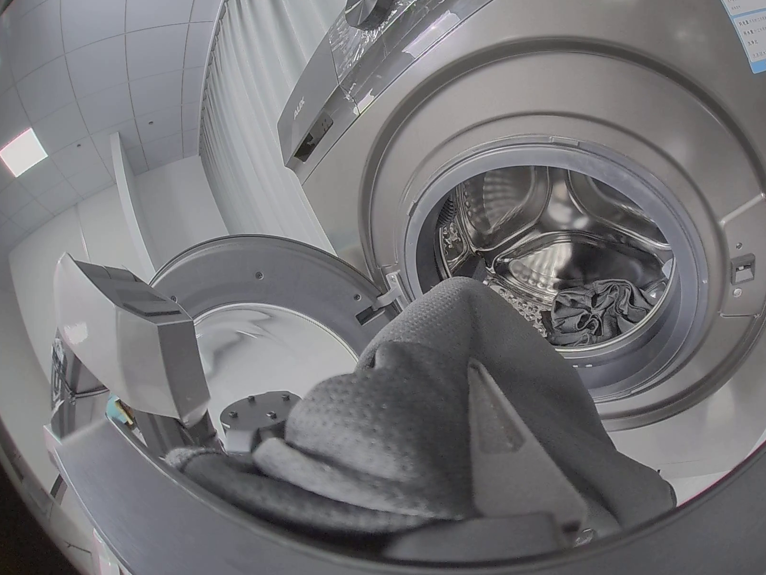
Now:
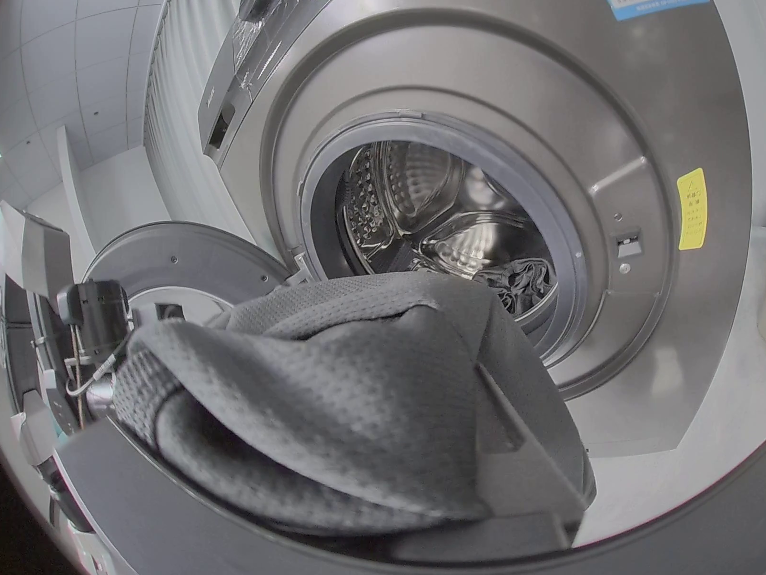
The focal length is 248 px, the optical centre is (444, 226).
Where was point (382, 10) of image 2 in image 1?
[532, 32]
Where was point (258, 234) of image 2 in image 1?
[345, 250]
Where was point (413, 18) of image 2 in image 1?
[568, 45]
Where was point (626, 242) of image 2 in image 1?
[741, 268]
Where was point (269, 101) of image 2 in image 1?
[381, 116]
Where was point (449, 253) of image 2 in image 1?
[521, 271]
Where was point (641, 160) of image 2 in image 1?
[762, 195]
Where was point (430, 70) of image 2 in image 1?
[582, 99]
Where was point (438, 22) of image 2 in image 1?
[594, 52]
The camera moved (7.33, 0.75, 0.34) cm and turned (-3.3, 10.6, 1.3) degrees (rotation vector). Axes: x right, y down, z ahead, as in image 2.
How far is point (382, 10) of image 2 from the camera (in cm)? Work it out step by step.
In image 1: (532, 32)
Lens distortion: too large to triangulate
Estimated depth ≈ 13.2 cm
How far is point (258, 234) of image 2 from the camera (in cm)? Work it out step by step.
In image 1: (345, 250)
Lens distortion: too large to triangulate
Estimated depth ≈ 34.4 cm
